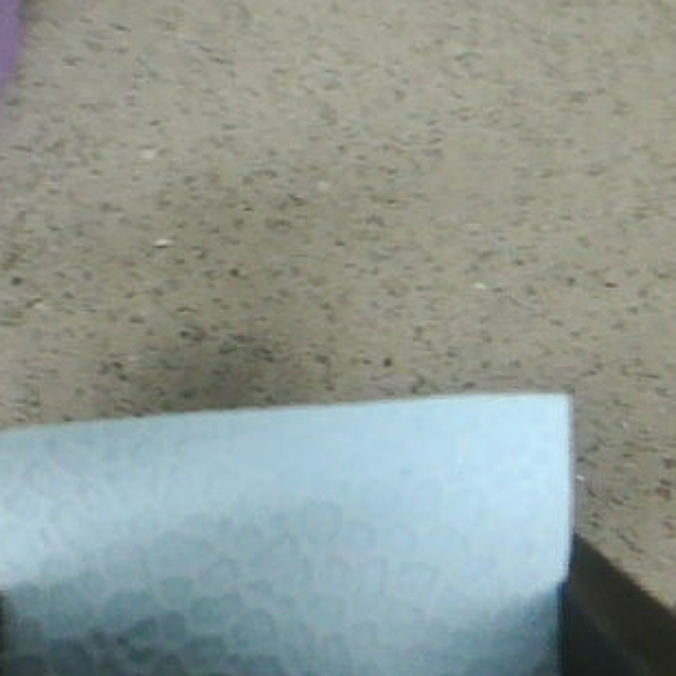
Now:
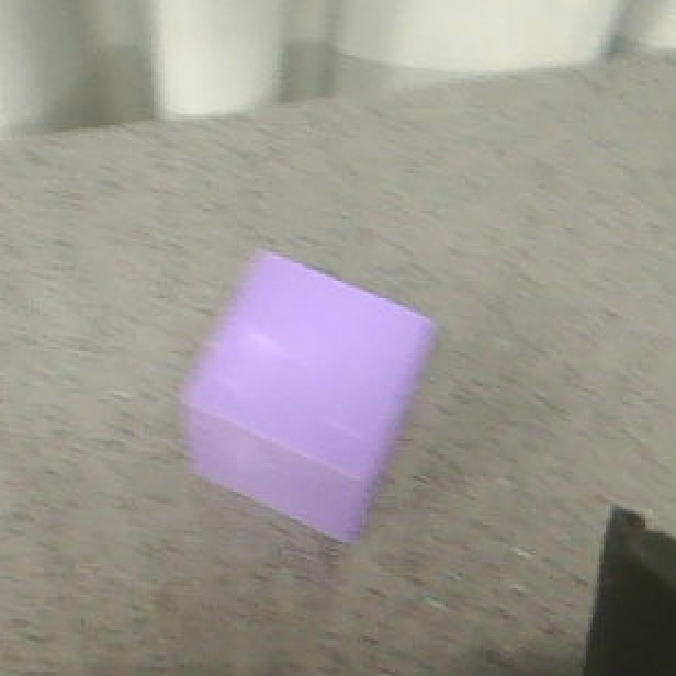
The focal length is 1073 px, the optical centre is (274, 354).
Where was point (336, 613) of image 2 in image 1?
out of view
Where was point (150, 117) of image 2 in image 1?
out of view
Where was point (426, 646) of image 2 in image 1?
[29, 362]
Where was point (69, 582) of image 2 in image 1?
out of view
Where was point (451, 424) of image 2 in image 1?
[74, 80]
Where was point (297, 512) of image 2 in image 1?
out of view
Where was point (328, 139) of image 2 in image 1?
out of view
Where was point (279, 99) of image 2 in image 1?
out of view
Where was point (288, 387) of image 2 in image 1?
out of view
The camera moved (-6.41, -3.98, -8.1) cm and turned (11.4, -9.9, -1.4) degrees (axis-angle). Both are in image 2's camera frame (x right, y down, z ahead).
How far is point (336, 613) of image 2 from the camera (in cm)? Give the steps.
Same point in image 1: out of view, so can't triangulate
Depth ~ 35.1 cm
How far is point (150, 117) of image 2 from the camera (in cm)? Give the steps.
Same point in image 1: out of view, so can't triangulate
Depth ~ 45.6 cm
